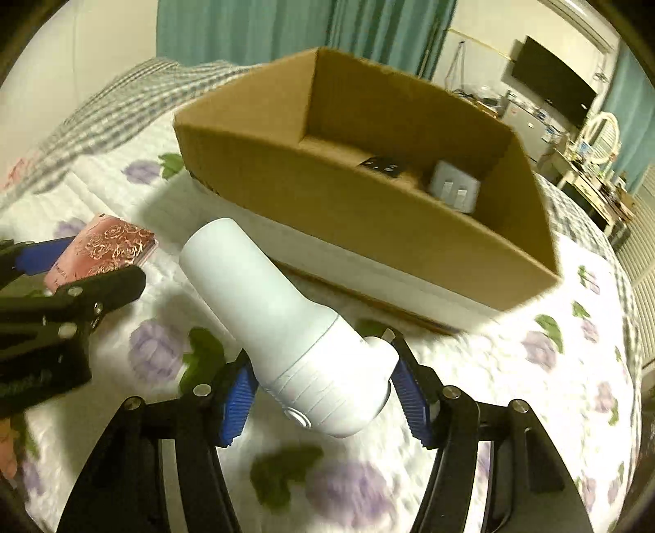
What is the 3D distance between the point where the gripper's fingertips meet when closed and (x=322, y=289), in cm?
5.6

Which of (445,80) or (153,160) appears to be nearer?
(153,160)

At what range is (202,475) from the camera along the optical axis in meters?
0.04

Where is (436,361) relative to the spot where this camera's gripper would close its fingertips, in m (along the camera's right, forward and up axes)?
(0.078, 0.033, -0.025)

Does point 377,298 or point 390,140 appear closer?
point 377,298

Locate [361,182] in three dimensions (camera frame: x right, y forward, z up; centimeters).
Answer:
(1.3, 8.9, 3.5)

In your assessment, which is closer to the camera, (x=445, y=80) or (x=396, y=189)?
(x=396, y=189)

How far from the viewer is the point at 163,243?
0.16 meters

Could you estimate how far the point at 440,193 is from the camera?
0.16m

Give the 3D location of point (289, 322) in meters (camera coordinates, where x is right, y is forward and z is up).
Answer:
(-0.013, 0.086, -0.016)

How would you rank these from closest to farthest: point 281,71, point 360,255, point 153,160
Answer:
1. point 360,255
2. point 281,71
3. point 153,160

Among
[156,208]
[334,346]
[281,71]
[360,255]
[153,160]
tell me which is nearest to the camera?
[334,346]

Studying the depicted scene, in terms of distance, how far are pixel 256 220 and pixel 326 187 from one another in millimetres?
51

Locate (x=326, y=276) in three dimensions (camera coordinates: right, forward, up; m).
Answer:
(0.000, 0.152, -0.001)

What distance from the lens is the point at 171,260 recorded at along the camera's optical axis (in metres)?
0.16

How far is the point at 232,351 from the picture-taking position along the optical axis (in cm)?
14.2

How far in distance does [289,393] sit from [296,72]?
0.24m

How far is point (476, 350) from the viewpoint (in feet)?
0.54

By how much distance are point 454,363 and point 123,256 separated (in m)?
0.22

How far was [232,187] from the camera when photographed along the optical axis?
0.379ft

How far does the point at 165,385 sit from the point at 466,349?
208 millimetres

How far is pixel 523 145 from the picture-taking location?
154mm

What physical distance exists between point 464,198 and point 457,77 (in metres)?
2.07

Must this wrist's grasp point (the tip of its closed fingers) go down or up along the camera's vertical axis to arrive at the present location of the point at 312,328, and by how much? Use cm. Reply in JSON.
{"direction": "up", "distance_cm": 1.9}

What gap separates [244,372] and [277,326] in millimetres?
24

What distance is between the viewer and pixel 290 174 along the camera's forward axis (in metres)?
0.10

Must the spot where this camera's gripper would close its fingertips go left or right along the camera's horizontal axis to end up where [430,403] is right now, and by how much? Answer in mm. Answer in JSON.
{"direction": "right", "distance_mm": 32}
